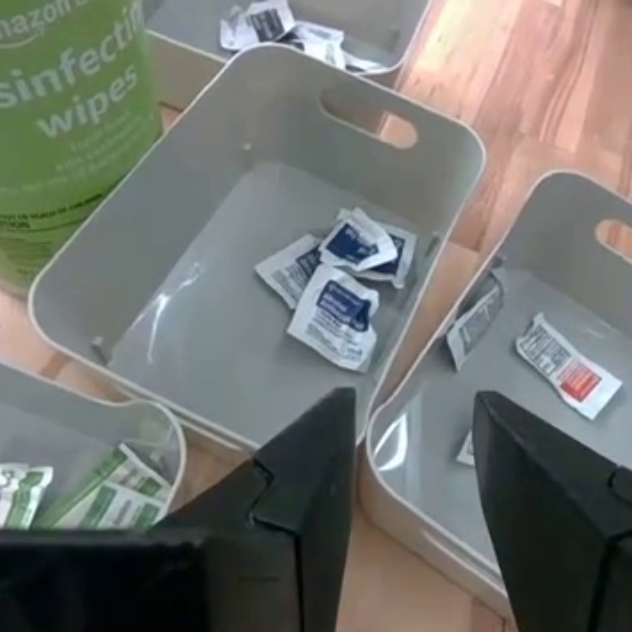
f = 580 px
[request] Does the end effector have to travel left to line up with the pale green wipes canister? Write 1 for yes and 0 for no.
[reply] 1
[request] what depth is the pale green wipes canister at
[reply] Approx. 0.18 m.
[request] In the wrist-mounted camera's frame, is an up or a down shift needed to point at the pale green wipes canister?
[reply] Up.
